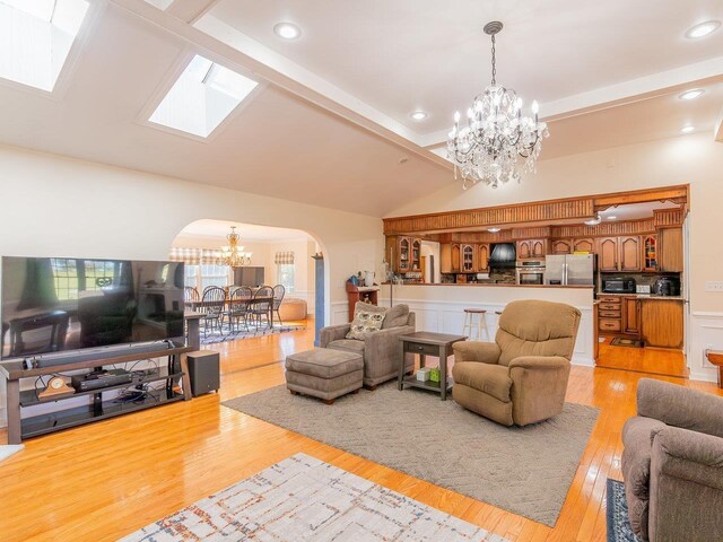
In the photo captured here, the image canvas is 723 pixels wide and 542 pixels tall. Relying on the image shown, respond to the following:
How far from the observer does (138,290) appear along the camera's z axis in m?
3.88

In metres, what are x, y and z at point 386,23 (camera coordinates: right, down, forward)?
(0.18, -1.75, 2.73)

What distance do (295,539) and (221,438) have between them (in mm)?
1417

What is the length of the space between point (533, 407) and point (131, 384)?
11.8 ft

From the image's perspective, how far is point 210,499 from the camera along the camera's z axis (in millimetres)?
2289

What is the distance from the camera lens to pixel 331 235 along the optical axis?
6.71 metres

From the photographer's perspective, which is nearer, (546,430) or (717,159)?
(546,430)

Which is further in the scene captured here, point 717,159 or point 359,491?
point 717,159

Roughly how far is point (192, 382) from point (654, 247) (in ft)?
28.0

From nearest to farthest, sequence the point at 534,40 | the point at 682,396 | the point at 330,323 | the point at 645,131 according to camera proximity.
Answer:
the point at 682,396 → the point at 534,40 → the point at 645,131 → the point at 330,323

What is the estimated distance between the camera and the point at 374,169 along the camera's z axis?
18.4 ft

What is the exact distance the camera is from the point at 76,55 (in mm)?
2756

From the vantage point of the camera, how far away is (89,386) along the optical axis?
3443 mm

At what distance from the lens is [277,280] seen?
41.2 ft

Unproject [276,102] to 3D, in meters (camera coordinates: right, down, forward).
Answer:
(-0.81, -1.60, 3.66)

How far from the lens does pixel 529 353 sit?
3662 millimetres

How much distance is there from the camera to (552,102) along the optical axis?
4047 millimetres

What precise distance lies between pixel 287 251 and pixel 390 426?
31.2 ft

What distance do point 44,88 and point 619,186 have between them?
250 inches

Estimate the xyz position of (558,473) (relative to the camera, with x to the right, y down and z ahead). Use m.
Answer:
(1.30, 1.33, 2.55)

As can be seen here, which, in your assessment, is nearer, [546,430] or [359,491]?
[359,491]

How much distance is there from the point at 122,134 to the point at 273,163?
5.33 feet

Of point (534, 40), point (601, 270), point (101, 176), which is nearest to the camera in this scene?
point (534, 40)
